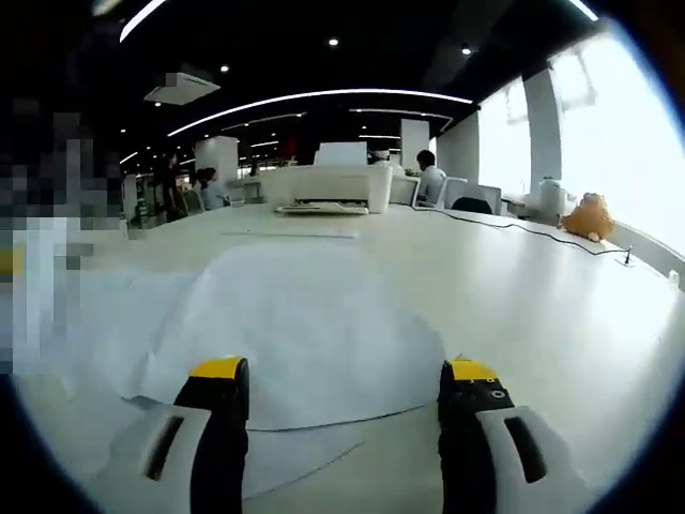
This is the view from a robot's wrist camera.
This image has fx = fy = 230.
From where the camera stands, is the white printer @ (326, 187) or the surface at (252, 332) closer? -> the surface at (252, 332)
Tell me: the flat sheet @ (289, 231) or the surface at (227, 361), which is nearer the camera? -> the surface at (227, 361)
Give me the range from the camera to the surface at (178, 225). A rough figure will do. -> ~618 millimeters
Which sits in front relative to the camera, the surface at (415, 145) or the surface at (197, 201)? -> the surface at (197, 201)
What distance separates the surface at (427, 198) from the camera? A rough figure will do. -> ~2333 millimeters
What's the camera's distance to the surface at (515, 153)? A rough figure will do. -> ~2294 millimeters
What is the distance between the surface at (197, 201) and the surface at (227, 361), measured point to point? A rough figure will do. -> ~3259 millimeters
